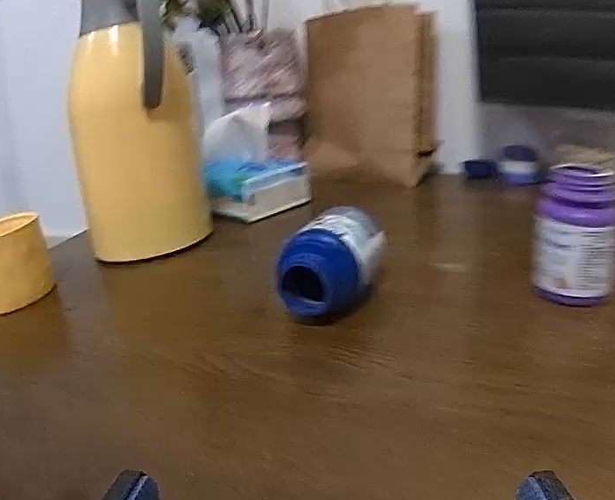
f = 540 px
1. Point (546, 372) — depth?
Point (546, 372) sits about 29.7 cm away.
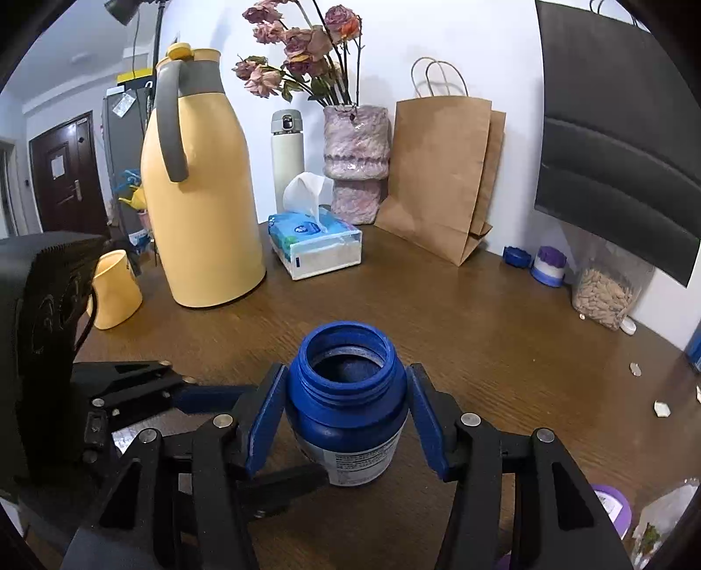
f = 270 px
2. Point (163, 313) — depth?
Point (163, 313) sits about 28.7 cm away.
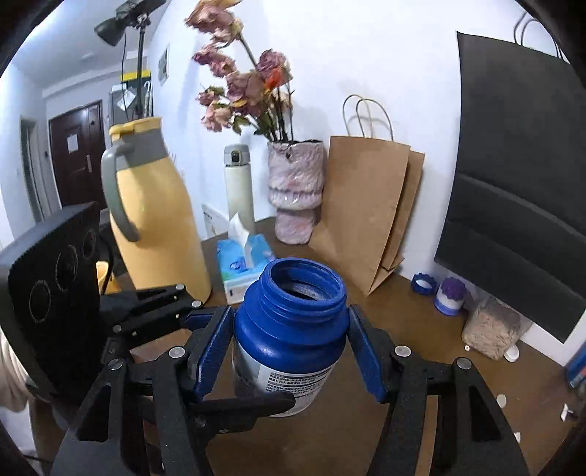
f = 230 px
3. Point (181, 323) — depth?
Point (181, 323) sits about 13.6 cm away.
